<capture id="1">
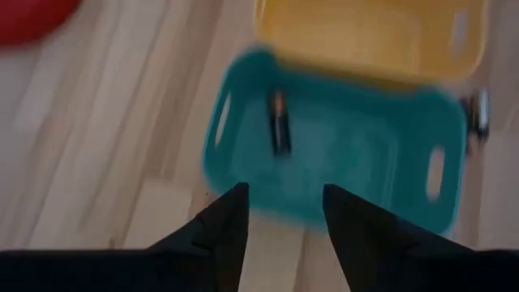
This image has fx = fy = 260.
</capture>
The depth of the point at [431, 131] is 18.4 cm.
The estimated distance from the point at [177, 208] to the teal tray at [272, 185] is 7.7 cm.
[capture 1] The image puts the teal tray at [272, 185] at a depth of 20.8 cm.
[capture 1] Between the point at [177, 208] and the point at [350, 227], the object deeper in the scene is the point at [177, 208].
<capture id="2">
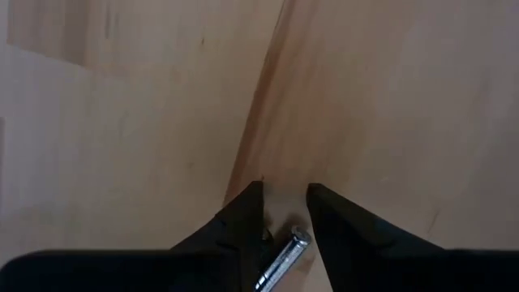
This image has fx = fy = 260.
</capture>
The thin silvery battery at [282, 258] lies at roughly 11.0 cm from the camera.
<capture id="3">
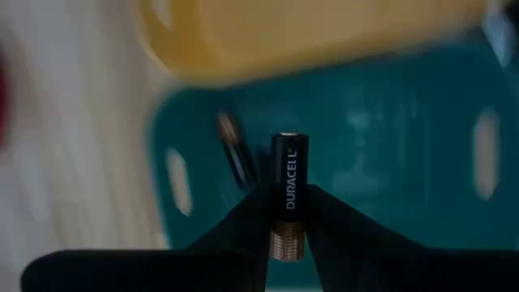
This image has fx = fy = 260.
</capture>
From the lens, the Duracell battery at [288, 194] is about 9.5 cm away.
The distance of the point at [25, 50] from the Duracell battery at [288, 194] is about 23.3 cm.
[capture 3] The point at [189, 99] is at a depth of 16.1 cm.
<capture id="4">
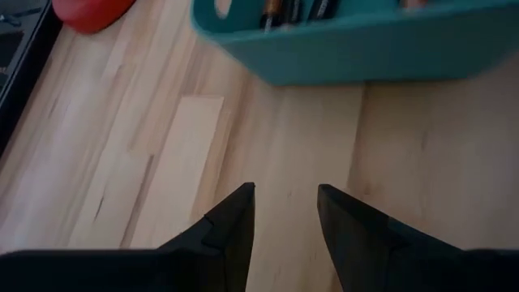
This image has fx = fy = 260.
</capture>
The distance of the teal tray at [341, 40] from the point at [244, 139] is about 8.8 cm.
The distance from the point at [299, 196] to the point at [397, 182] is 5.1 cm.
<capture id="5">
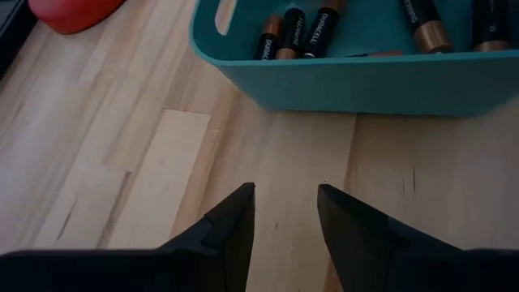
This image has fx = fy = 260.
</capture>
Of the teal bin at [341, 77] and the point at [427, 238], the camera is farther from the teal bin at [341, 77].
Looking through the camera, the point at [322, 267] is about 12.8 cm away.
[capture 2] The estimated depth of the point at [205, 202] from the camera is 10.8 cm.
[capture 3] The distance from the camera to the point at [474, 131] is 14.6 cm.
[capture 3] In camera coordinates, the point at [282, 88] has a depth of 16.0 cm.
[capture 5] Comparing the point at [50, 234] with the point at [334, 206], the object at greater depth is the point at [50, 234].
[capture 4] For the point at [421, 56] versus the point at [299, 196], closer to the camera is the point at [421, 56].
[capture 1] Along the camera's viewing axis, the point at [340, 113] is 22.1 cm out.
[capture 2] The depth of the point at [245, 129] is 9.9 cm.
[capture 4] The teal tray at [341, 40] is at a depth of 10.6 cm.
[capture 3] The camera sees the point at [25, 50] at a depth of 19.7 cm.
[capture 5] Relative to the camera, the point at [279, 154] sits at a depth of 15.6 cm.
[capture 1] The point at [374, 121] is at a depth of 22.0 cm.
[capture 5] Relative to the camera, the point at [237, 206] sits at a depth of 8.1 cm.
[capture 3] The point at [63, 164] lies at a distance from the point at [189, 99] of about 13.2 cm.
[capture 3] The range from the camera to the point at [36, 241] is 23.0 cm.
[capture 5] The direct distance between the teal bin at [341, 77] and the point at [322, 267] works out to 9.0 cm.
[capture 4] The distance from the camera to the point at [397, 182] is 12.9 cm.
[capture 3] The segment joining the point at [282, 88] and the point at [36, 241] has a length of 25.3 cm.
